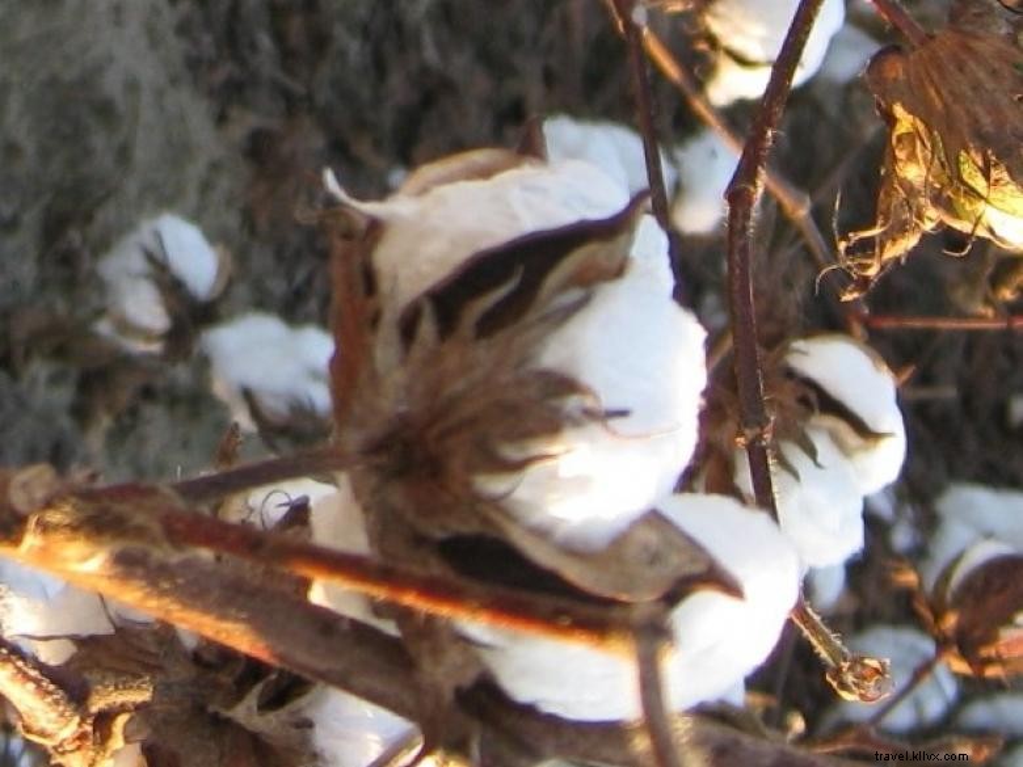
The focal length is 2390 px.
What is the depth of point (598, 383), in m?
0.363
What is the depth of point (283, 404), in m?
0.654
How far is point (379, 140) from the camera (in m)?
0.722
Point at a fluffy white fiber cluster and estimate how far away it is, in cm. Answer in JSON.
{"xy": [837, 449], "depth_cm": 57.3}
